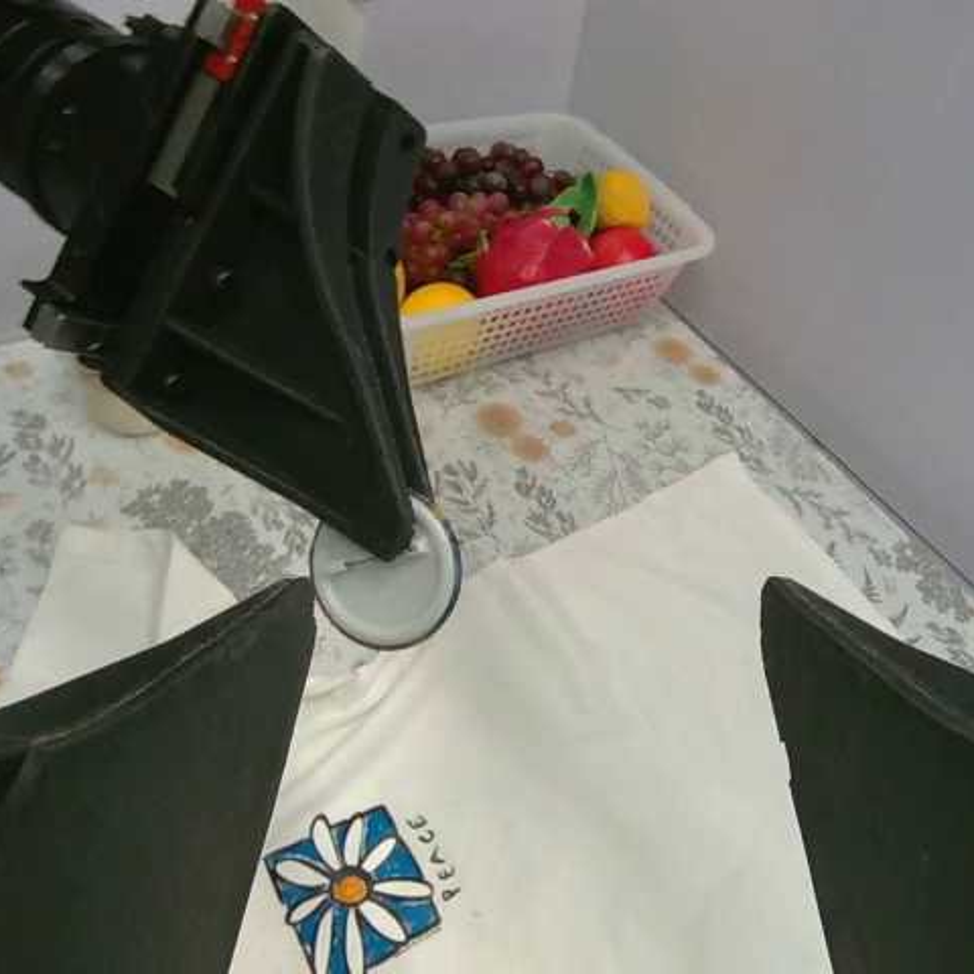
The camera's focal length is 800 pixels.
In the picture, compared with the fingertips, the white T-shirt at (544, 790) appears lower.
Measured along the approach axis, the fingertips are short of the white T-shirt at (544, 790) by 90 millimetres.
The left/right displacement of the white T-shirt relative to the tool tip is 2 millimetres right.
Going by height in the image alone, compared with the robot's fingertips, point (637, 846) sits lower.
